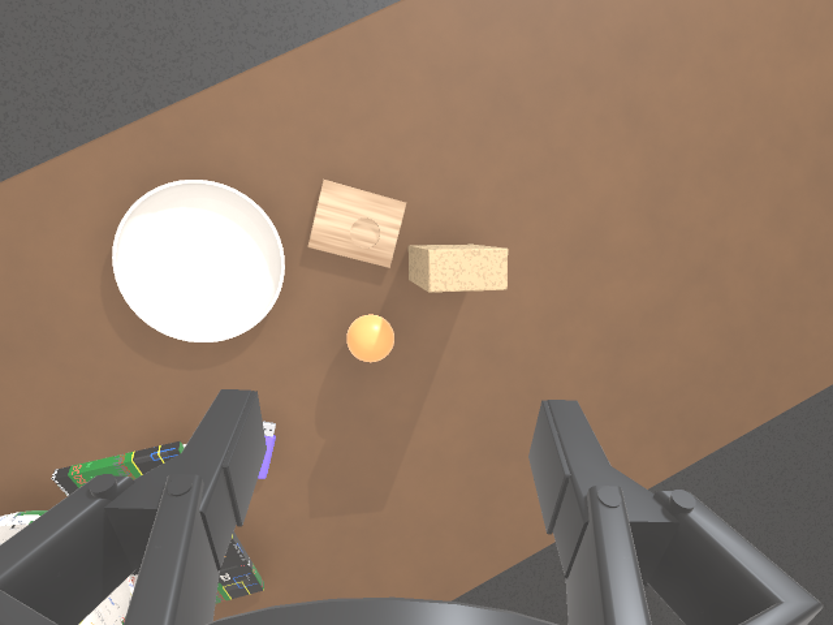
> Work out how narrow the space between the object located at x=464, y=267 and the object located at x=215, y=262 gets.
4 inches
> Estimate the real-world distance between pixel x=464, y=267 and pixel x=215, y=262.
9 inches
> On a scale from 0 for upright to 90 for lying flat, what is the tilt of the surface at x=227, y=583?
62°
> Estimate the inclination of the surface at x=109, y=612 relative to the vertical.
52°
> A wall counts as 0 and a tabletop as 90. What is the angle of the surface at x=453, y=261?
90°
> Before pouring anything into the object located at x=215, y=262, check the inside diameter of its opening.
5 inches
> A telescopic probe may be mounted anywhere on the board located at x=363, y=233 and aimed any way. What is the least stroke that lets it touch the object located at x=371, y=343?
2 inches
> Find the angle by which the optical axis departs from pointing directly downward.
14°
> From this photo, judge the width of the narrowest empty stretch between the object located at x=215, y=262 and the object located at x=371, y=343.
3 inches
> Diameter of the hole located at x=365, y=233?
1 inch
